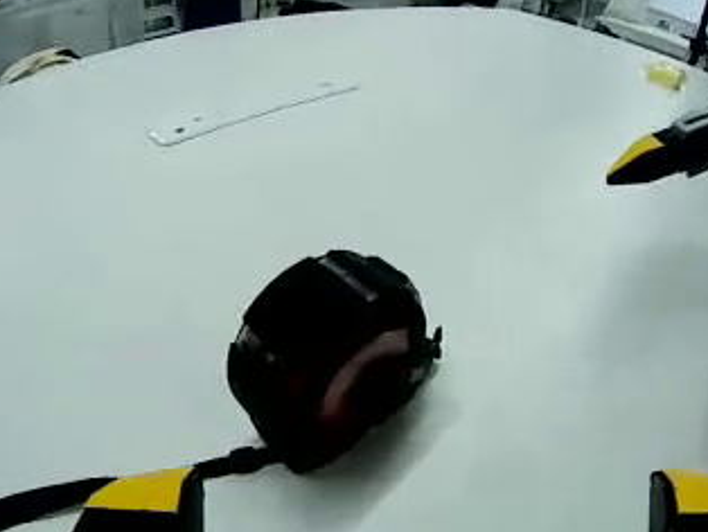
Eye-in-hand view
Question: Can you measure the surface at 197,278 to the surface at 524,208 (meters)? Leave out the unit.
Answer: 0.27

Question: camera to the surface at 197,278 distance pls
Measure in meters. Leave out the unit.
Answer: 0.30

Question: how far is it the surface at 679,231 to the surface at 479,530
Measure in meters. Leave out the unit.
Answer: 0.36

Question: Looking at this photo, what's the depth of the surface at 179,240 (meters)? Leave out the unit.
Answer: 0.34

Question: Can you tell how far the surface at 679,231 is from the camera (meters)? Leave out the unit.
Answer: 0.38

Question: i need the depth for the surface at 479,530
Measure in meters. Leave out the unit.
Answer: 0.18

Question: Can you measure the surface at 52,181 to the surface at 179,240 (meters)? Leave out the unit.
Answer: 0.20

